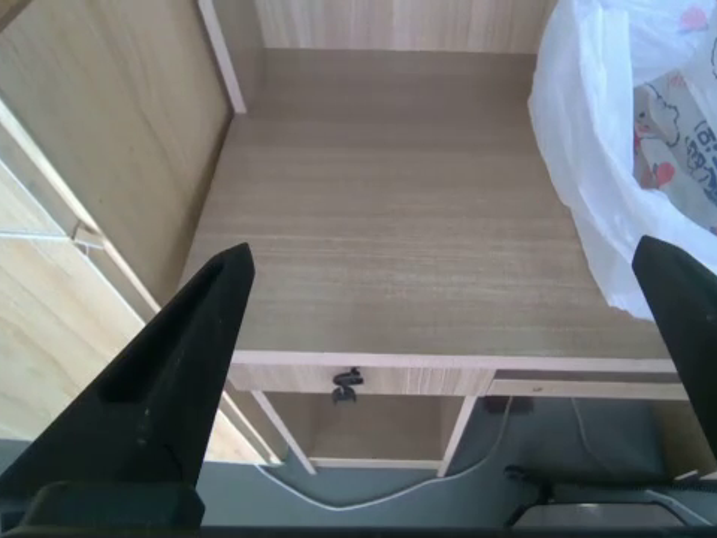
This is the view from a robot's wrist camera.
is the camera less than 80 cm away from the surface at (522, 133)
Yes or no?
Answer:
Yes
